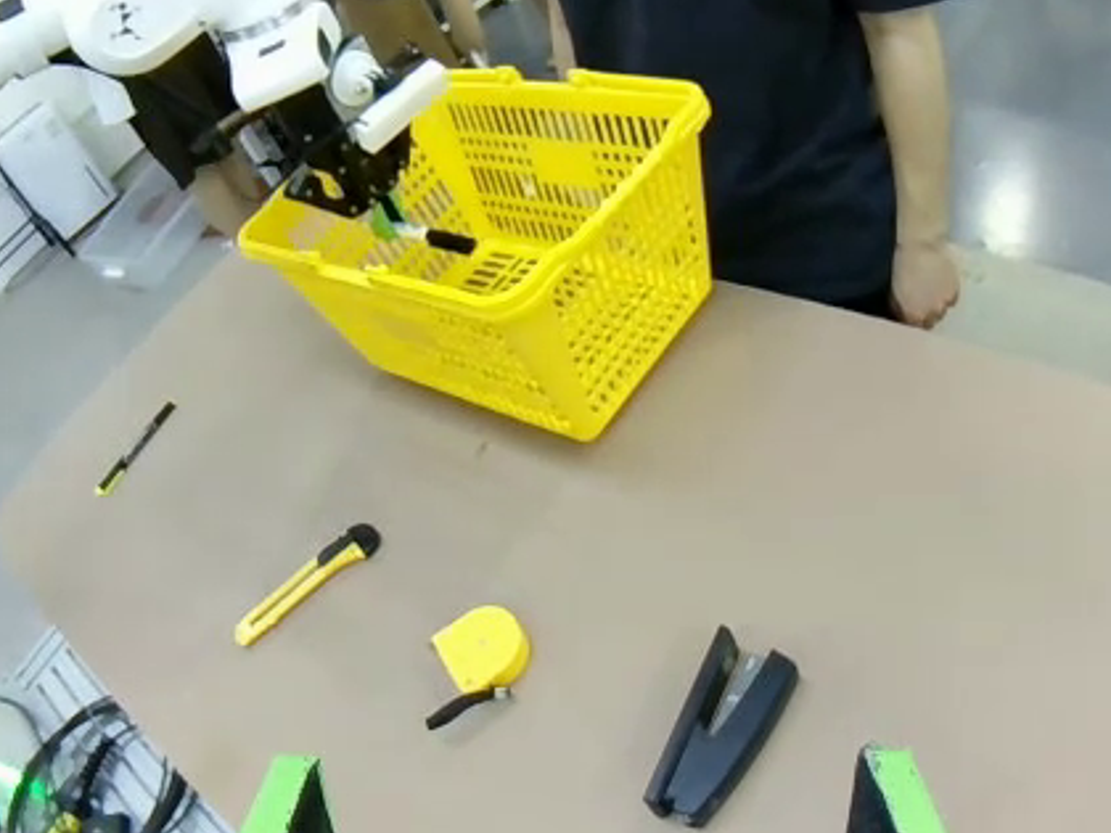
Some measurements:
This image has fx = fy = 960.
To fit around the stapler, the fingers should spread 50 mm.
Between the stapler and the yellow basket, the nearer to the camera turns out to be the stapler.
